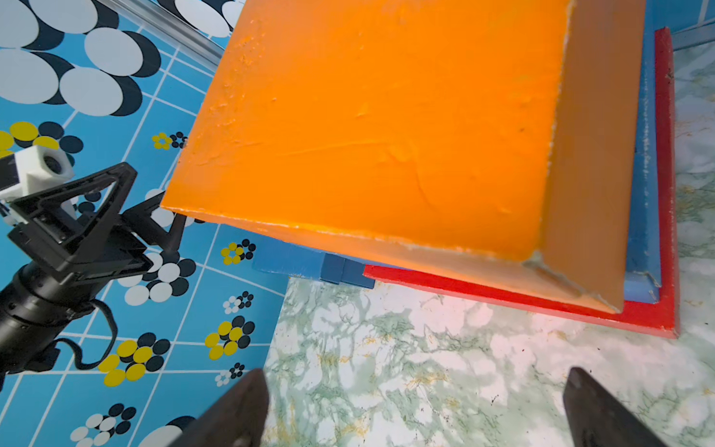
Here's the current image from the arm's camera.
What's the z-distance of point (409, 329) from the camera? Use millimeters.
498 mm.
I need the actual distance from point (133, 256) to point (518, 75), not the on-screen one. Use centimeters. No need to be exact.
About 42 cm.
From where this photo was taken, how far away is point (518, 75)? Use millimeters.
74 mm or so.
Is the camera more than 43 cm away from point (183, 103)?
Yes
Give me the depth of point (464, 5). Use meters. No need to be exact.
0.10 m.
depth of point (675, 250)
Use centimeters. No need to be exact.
That's 21 cm.
